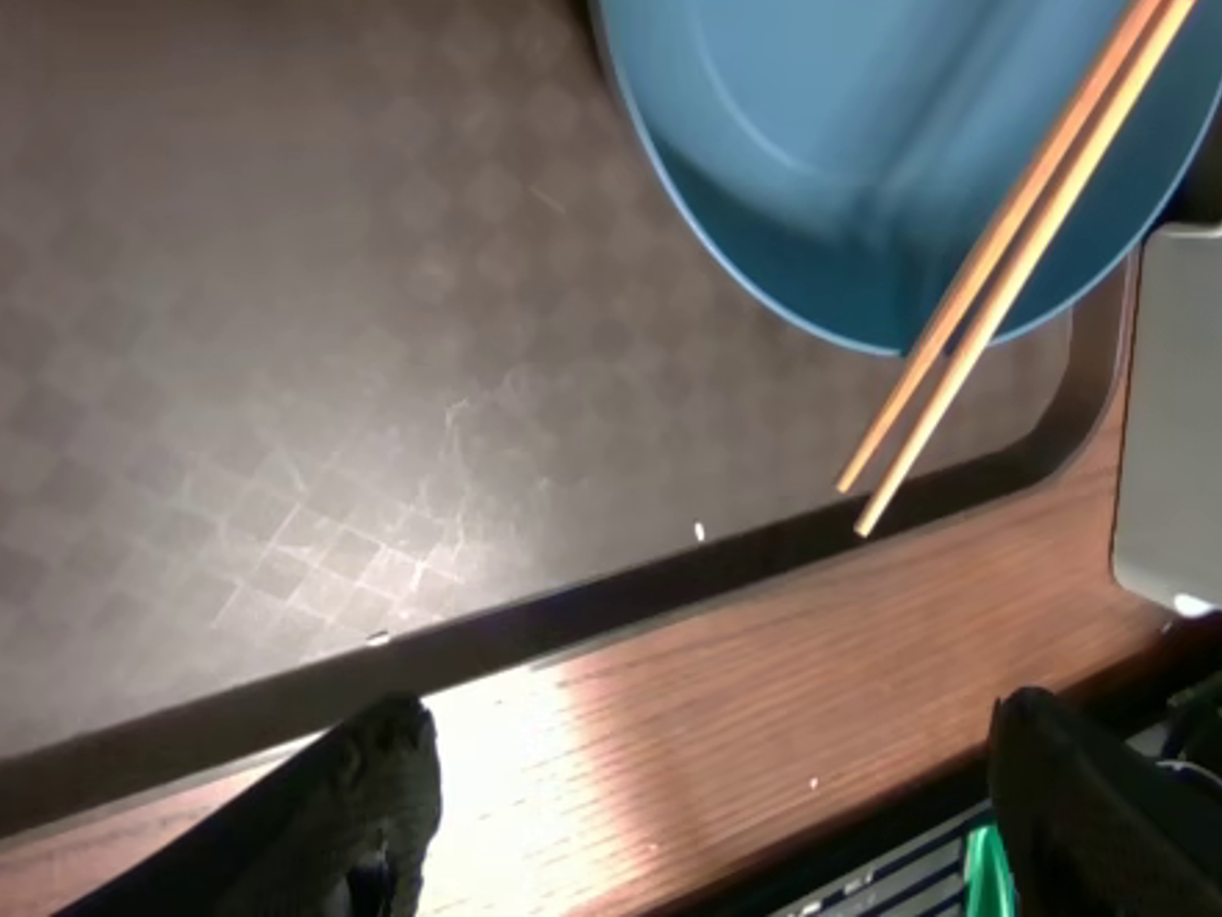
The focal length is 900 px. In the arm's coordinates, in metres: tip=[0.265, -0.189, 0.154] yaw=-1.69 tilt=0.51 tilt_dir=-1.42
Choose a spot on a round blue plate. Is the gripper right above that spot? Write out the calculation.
Round blue plate: at (849, 56)
Spot straight below the gripper: (406, 370)
Gap right in the picture ≈ 0.129 m
Gap up in the picture ≈ 0.079 m
Picture right, in the arm's axes = (cos(yaw), sin(yaw)) = (cos(-1.69), sin(-1.69)) = (-0.119, -0.993)
Picture up, in the arm's axes = (-sin(yaw), cos(yaw)) = (0.993, -0.119)
Move = gap right * picture right + gap up * picture up = 0.129 * (-0.119, -0.993) + 0.079 * (0.993, -0.119) = (0.063, -0.137) m
Target = tip + move = (0.265, -0.189) + (0.063, -0.137) = (0.328, -0.326) m
Distance to move = sqrt(0.063^2 + (-0.137)^2) = 0.151 m
Lined up (within 0.02 m)? 0.151 >= 0.02, so no
